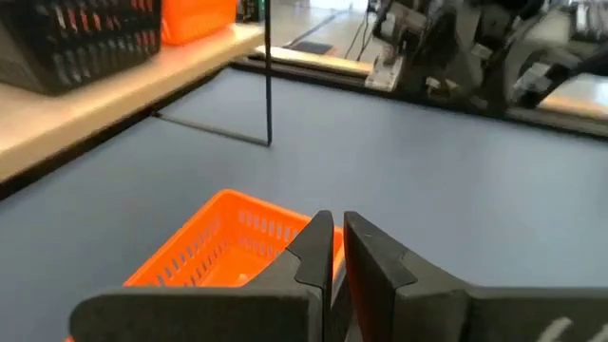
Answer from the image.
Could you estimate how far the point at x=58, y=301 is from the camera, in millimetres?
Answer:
231 mm
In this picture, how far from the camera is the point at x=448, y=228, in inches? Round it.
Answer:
12 in
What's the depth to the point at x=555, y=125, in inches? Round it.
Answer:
20 in
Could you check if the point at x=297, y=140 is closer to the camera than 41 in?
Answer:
yes
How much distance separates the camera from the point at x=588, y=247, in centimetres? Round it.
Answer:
31 cm
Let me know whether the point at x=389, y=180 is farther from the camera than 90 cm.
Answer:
no
